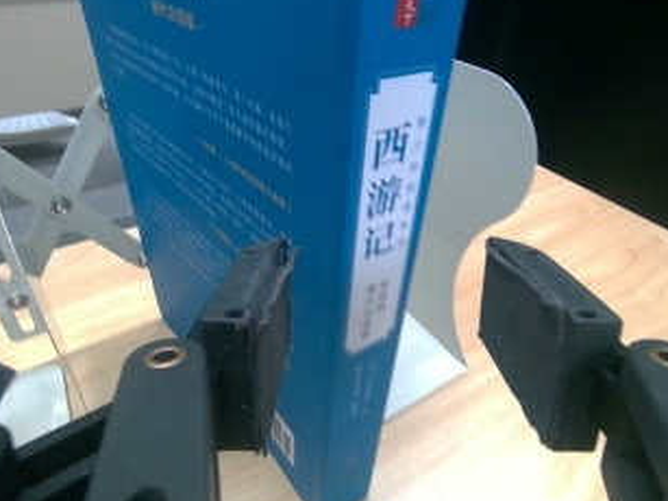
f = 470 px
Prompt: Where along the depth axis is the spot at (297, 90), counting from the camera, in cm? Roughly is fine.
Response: 11cm.

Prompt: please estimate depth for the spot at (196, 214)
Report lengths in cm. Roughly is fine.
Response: 20cm.

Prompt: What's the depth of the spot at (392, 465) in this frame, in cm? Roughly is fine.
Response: 25cm.

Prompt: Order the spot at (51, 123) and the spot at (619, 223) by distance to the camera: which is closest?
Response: The spot at (619, 223).

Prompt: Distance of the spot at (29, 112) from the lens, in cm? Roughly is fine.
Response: 123cm.

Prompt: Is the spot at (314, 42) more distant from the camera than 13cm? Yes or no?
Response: No.

